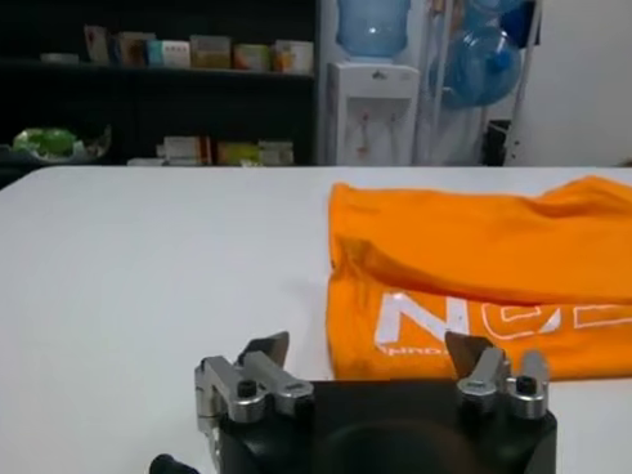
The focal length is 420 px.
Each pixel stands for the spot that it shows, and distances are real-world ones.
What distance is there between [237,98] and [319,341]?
67.09 inches

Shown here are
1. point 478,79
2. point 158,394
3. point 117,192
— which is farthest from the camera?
point 478,79

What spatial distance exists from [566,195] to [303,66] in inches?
50.23

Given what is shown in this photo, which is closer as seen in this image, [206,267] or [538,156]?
[206,267]

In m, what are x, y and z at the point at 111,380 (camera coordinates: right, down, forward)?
(-0.110, 0.078, 0.238)

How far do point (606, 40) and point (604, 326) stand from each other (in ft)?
7.226

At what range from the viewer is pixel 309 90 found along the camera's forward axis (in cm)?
176.8

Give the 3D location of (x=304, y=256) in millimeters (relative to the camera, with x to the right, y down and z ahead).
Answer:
(-9, 17, 368)

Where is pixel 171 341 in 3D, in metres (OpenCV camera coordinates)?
(-0.088, 0.064, 0.266)

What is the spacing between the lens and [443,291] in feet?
1.026

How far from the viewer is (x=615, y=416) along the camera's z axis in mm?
207

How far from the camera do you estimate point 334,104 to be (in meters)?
1.570

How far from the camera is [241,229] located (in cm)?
41.7

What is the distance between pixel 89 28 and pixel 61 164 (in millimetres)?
516

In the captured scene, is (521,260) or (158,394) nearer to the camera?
(158,394)

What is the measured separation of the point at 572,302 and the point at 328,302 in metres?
0.179

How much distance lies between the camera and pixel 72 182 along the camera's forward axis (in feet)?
1.745

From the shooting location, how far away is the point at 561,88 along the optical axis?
76.11 inches

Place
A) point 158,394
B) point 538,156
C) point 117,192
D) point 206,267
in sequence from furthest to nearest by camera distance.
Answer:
point 538,156 > point 117,192 > point 206,267 > point 158,394

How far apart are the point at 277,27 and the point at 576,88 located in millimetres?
1432

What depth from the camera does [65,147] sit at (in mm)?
1594

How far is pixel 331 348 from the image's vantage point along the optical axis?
256 millimetres
